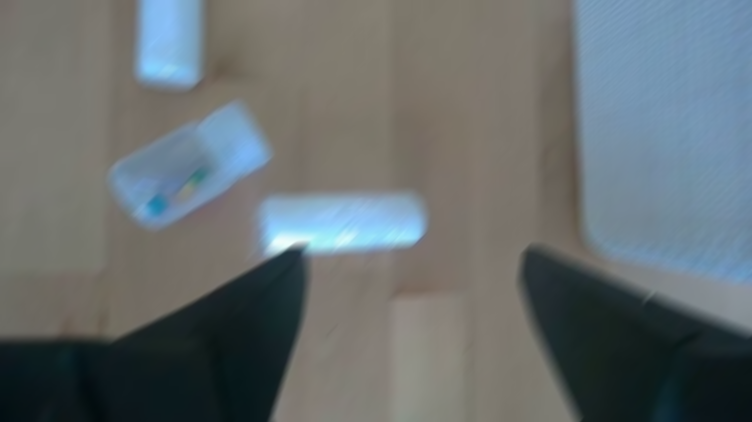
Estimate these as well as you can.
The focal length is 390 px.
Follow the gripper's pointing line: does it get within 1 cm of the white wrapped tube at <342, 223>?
no
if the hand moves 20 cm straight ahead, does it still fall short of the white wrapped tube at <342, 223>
no
